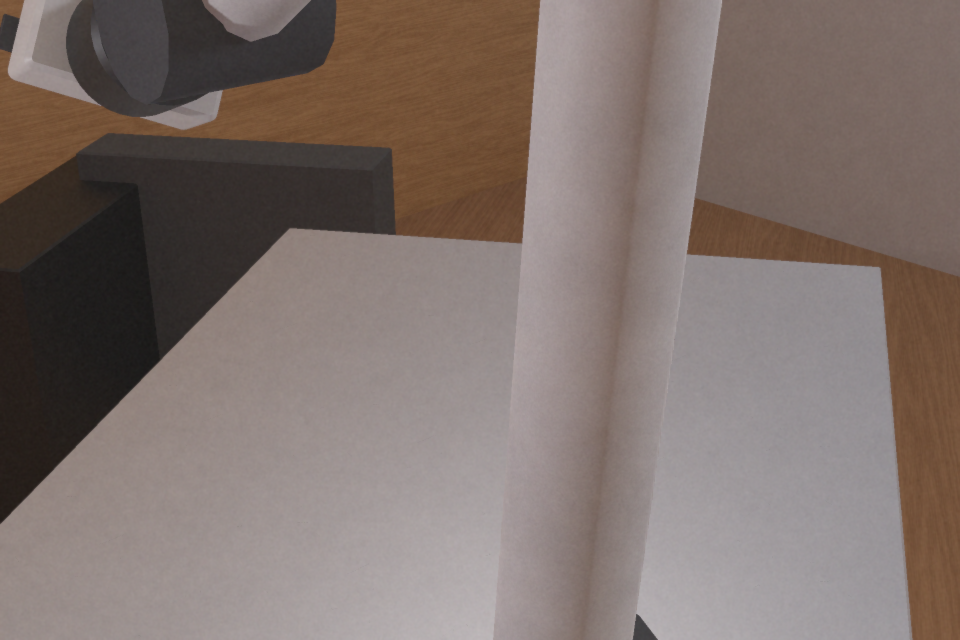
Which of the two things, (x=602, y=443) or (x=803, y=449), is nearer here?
(x=602, y=443)

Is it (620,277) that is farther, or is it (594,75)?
(620,277)

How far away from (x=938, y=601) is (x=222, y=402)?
154.7 centimetres

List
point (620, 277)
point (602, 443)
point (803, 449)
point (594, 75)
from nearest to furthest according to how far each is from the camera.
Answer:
point (594, 75) → point (620, 277) → point (602, 443) → point (803, 449)

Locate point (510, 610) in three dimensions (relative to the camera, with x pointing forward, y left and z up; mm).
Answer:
(509, -11, -106)

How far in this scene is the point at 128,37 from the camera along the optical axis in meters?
0.554

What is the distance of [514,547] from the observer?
1.624 ft

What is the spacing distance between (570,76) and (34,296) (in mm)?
2094

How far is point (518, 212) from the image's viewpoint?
160.83 inches

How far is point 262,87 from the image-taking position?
141.47 inches

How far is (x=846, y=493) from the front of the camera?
1.066m

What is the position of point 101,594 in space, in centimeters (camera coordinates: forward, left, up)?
(96.5, 26.3, -19.0)

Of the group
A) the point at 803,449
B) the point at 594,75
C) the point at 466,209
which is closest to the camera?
the point at 594,75

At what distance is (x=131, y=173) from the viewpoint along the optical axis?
267.7cm

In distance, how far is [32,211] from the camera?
254.9cm

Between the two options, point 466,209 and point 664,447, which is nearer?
point 664,447

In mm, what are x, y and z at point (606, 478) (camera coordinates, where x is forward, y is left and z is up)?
(465, -42, -53)

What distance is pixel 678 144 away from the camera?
0.410 m

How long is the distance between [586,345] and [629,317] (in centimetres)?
1.6

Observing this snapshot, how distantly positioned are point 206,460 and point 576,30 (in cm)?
80.1

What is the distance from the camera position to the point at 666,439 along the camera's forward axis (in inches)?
45.15

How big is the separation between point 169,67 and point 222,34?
0.081 ft
